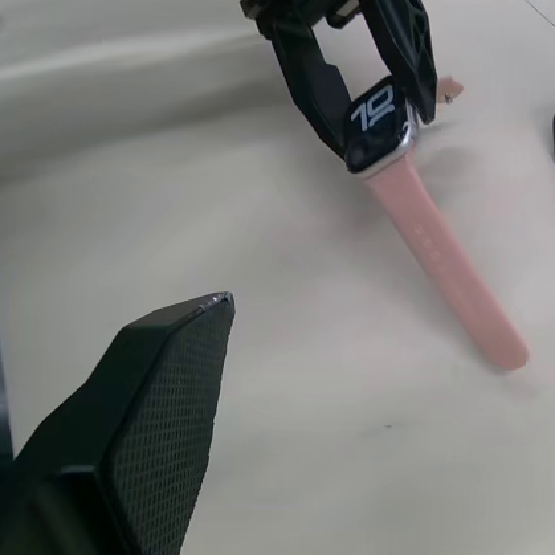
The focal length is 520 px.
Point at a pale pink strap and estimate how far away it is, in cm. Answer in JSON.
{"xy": [396, 186], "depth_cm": 19.4}
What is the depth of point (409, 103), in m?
0.19
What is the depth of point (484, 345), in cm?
22.2
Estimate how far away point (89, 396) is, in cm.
6.2
